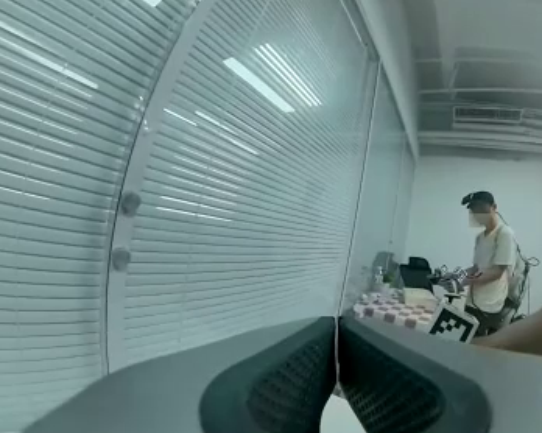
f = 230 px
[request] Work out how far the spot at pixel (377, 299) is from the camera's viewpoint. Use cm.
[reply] 168 cm
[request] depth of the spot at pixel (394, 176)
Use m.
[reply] 2.08 m
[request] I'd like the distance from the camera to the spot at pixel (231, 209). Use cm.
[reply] 66 cm
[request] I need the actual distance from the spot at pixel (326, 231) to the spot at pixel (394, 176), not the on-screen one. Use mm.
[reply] 1444 mm
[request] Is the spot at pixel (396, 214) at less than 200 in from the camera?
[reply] Yep
